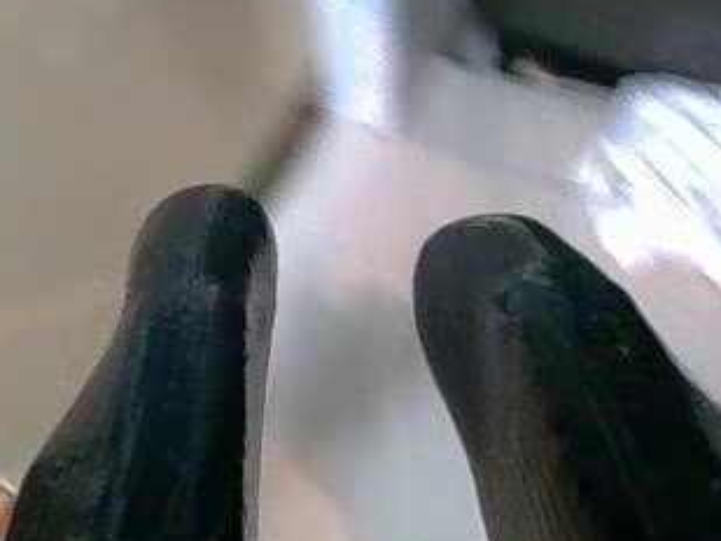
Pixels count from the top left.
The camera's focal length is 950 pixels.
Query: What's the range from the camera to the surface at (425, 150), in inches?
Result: 38.6 inches or so.
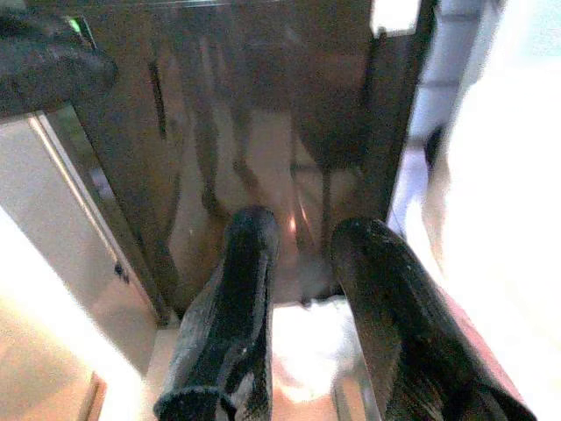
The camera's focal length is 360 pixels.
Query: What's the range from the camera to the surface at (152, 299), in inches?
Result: 30.3 inches or so.
